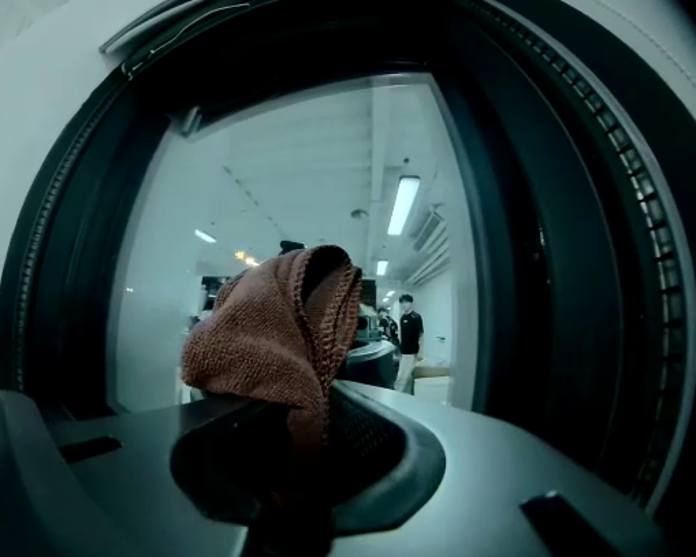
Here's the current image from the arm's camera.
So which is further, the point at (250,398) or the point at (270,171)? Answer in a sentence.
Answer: Comparing the point at (270,171) and the point at (250,398), the more distant object is the point at (270,171).
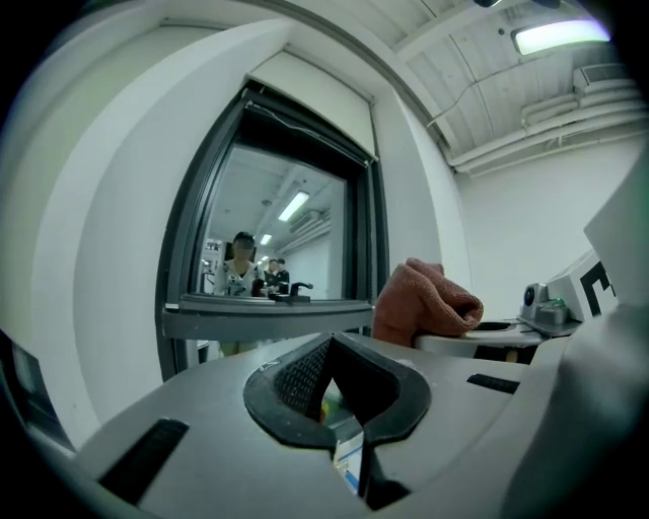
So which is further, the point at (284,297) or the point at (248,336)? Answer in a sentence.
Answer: Comparing the point at (248,336) and the point at (284,297), the more distant object is the point at (284,297).
